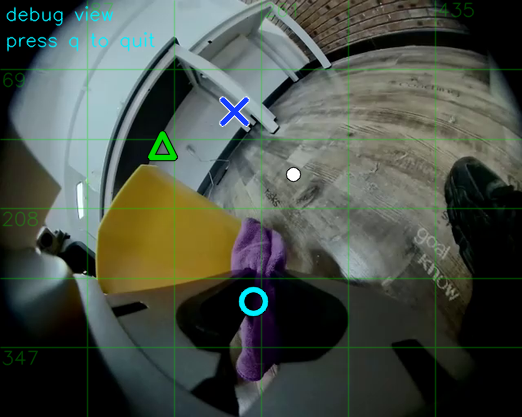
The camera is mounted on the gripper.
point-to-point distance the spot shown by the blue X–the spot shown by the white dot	1.20m
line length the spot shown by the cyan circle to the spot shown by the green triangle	1.55m
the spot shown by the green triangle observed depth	0.98m
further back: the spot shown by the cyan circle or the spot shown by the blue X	the spot shown by the blue X
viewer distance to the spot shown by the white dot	0.36m
